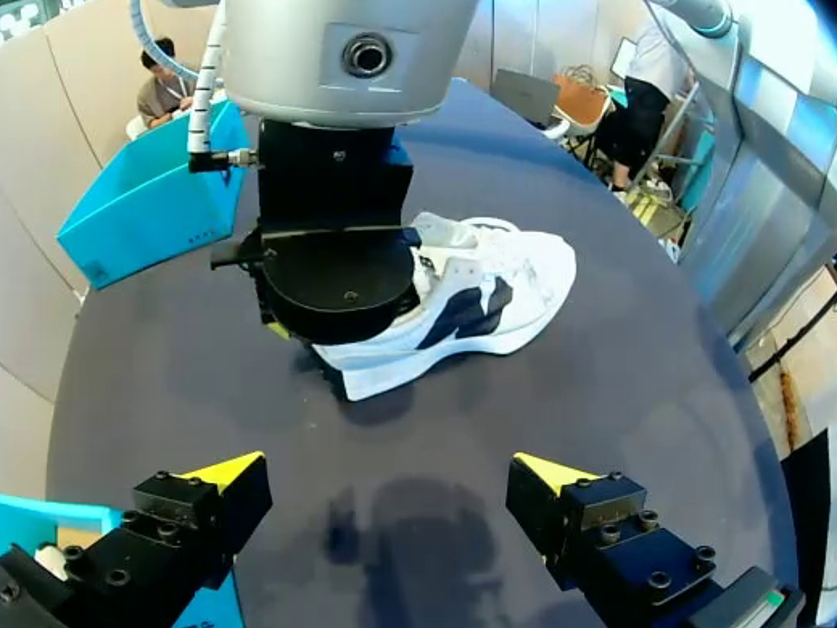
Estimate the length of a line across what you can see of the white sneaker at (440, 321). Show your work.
Physical size ≈ 19.2 cm
Opposite edges: (386, 390), (515, 229)
Apparent size = sqrt((515 - 386)^2 + (390 - 229)^2) = 206 px
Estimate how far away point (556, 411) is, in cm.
28.5
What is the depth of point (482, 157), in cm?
54.4
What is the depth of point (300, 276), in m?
0.135
